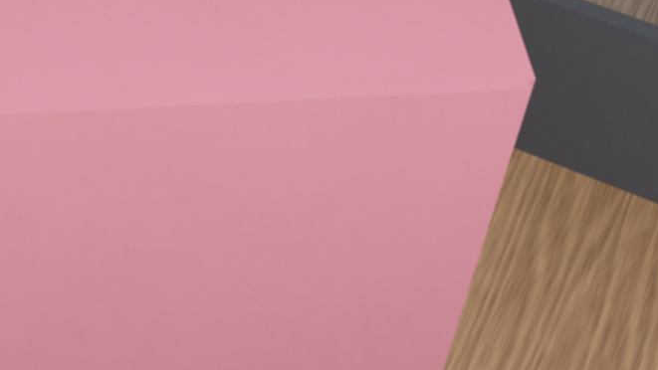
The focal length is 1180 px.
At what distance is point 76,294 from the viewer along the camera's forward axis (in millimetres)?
559

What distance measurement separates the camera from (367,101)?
18.84 inches

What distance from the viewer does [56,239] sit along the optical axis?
523 millimetres

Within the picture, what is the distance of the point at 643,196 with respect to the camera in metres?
1.292

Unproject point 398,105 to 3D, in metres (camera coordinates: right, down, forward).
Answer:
(0.028, -0.032, 0.483)

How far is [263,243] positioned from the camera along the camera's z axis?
547mm

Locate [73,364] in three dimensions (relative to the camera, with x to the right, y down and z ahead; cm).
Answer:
(-13.2, 9.3, 60.9)

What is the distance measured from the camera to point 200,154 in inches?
19.30

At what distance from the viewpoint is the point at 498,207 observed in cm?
127.0

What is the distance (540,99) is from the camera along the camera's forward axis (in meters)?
1.255

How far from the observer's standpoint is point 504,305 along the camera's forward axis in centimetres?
119.3
